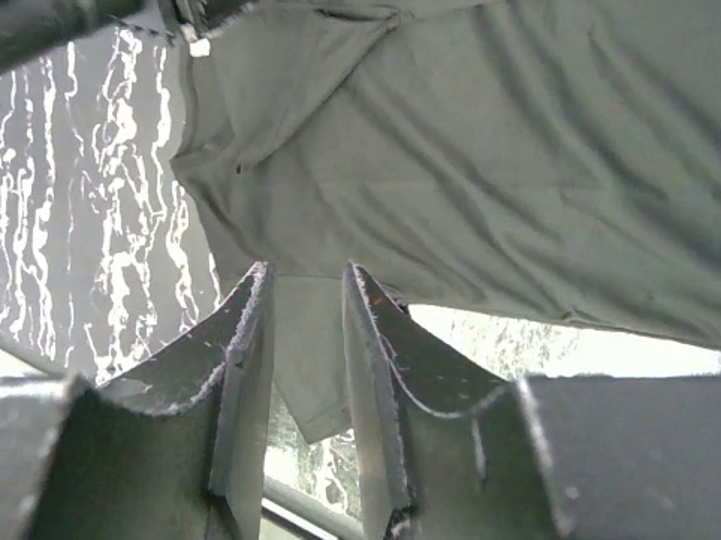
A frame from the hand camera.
Moving straight along its axis, the tool tip reaches the level of the cloth seen at (503, 97) after 0.217 meters.
With the gripper as reference, the cloth seen at (503, 97) sits to the right.
